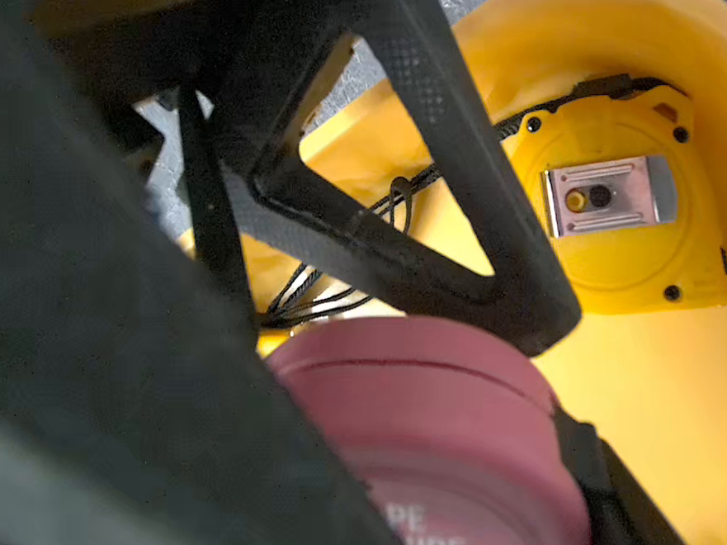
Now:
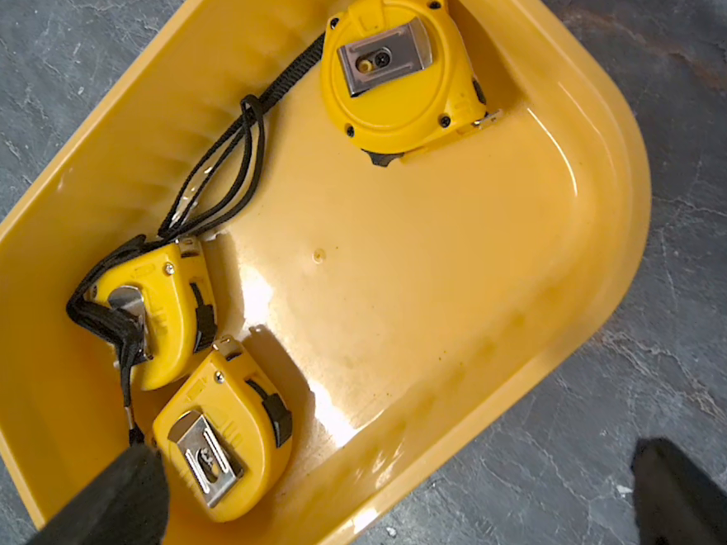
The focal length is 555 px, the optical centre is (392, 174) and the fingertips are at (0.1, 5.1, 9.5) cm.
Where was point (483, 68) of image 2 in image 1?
out of view
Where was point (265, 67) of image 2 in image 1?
[425, 148]
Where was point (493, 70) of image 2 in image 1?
out of view
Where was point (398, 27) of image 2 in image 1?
[629, 158]
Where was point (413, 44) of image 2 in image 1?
[647, 187]
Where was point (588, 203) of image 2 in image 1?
out of view
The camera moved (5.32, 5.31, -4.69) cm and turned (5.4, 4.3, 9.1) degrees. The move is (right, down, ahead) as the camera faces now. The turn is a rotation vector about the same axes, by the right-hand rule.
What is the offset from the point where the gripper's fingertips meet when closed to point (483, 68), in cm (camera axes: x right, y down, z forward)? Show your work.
Match in image 1: out of view, so can't triangulate
Estimated depth ≈ 22.2 cm
Right of the camera ≈ 3.6 cm
Down from the camera ≈ -3.9 cm
Offset = (right, down, depth) − fingertips = (3.6, -3.9, 22.2) − (0.1, 5.1, 9.5) = (3.5, -9.0, 12.7) cm
Between the fingers? no
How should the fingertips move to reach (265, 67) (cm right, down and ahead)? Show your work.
Match in image 1: (425, 148)
Lens distortion: small
Corrected for the turn = (425, 148) rotated by (-5.4, -4.3, -9.1) degrees = (383, 199)
Disparity in y = 199 − 67 = 132 px
Pixels from centre = 199 − 174 = 25 px
Depth = (focal length × move down − pixels from centre × move ahead) / disparity = (555 × 5.31 − 25 × (-4.69)) / 132 = (2947.05 − (-117.25)) / 132 = 3064.3 / 132 = 23.2 cm
Right of the camera ≈ -5.3 cm
Down from the camera ≈ -4.2 cm
Offset = (right, down, depth) − fingertips = (-5.3, -4.2, 23.2) − (0.1, 5.1, 9.5) = (-5.4, -9.3, 13.7) cm
Between the fingers? no
